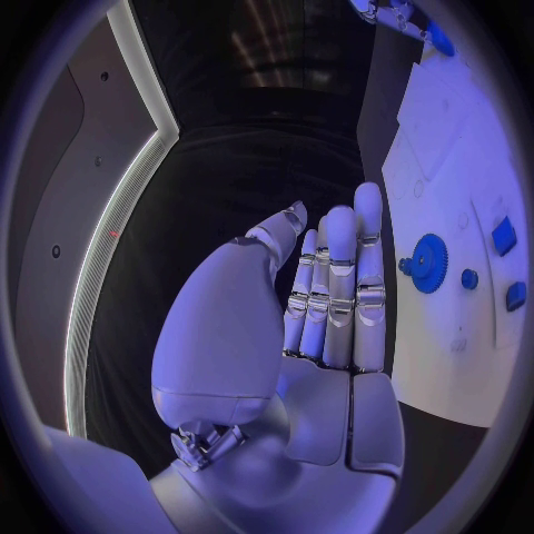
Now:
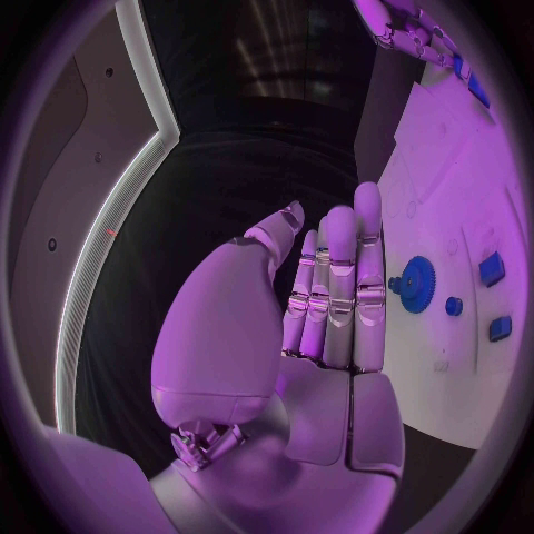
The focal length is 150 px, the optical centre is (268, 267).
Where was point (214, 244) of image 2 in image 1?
[216, 241]
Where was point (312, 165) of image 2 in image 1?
[314, 153]
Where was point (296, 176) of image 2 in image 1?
[298, 165]
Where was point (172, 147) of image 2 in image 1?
[172, 145]
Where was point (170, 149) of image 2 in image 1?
[170, 147]
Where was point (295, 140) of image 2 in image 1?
[296, 130]
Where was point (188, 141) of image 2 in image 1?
[188, 138]
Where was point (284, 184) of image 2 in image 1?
[286, 173]
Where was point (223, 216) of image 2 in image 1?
[226, 209]
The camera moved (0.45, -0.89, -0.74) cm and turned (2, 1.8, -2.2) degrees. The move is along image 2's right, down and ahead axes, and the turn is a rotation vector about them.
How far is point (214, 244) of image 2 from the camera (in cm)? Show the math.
Match in image 1: (216, 241)
Lens distortion: small
Corrected for the turn = (216, 241) rotated by (-2, -1.8, 2.2) degrees = (212, 244)
Disparity in x = 212 - 214 = -2 px, too small to triangulate
Depth ≈ 70.7 cm
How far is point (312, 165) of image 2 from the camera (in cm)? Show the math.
Match in image 1: (314, 153)
Lens distortion: too large to triangulate
Depth ≈ 82.1 cm
